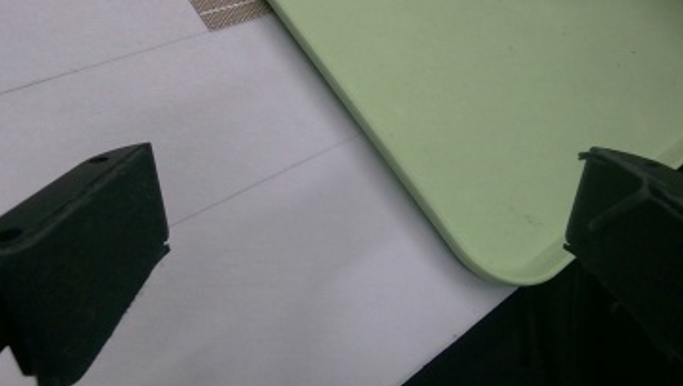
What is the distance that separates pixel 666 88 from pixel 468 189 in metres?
0.19

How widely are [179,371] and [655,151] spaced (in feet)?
0.96

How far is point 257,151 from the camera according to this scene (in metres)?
0.20

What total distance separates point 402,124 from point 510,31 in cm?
11.9

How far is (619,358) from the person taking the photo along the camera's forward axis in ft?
0.64

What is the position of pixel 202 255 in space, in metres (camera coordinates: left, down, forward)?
(0.058, 0.026, 0.172)

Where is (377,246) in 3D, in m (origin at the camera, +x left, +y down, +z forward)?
(-0.017, 0.025, 0.192)

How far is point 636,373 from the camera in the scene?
195 mm

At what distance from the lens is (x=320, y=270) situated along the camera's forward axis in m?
0.18

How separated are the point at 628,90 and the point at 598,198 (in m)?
0.25

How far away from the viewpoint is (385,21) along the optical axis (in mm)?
253

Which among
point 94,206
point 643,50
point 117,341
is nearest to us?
point 94,206

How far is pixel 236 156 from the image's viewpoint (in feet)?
0.64

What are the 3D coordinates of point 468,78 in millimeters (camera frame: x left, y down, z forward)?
(-76, -68, 248)

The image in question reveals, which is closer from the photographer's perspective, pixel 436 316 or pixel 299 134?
pixel 436 316

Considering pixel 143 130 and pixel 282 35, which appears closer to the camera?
pixel 143 130

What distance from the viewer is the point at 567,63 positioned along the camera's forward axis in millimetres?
274

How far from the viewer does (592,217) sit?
0.271 feet

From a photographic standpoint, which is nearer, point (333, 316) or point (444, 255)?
point (333, 316)

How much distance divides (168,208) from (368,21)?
16.0 centimetres

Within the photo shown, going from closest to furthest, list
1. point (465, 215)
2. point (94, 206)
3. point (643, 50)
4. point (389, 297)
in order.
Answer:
point (94, 206), point (389, 297), point (465, 215), point (643, 50)

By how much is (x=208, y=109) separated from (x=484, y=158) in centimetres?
14.6

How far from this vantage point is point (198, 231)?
0.578ft
